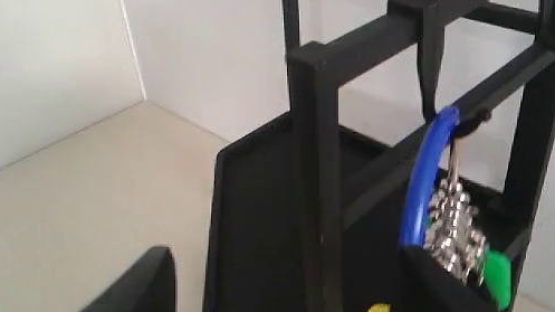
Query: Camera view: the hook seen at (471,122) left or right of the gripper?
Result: right
